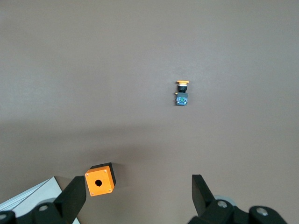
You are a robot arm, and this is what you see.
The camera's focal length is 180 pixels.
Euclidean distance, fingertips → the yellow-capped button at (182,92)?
44.1 centimetres from the fingertips.
